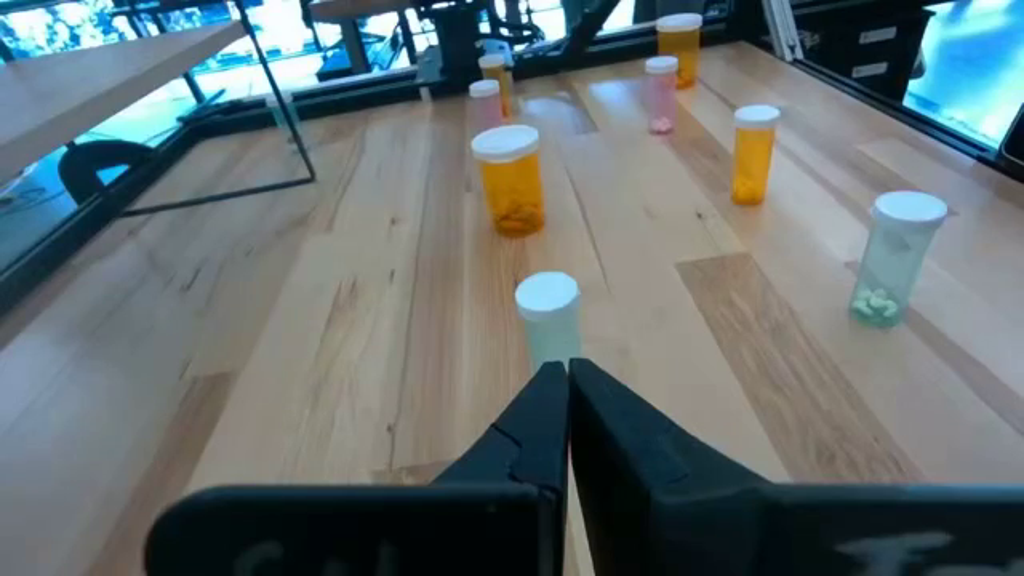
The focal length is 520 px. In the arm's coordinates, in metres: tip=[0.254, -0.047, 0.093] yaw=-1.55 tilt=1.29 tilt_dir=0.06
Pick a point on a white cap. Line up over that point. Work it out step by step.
White cap: at (548, 292)
Spot straight below the gripper: below the image
Offset right in the image ≈ -0.005 m
Offset up in the image ≈ 0.101 m
Image right, in the arm's axes = (cos(yaw), sin(yaw)) = (cos(-1.55), sin(-1.55)) = (0.021, -1.000)
Image up, in the arm's axes = (-sin(yaw), cos(yaw)) = (1.000, 0.021)
Move = offset right × image right + offset up × image up = -0.005 × (0.021, -1.000) + 0.101 × (1.000, 0.021) = (0.101, 0.007) m
Goal = tip + move = (0.254, -0.047) + (0.101, 0.007) = (0.355, -0.040) m
Length of the move = √(0.101² + 0.007²) = 0.101 m
Lined up already (within 0.02 m)? 0.101 ≥ 0.02, so no
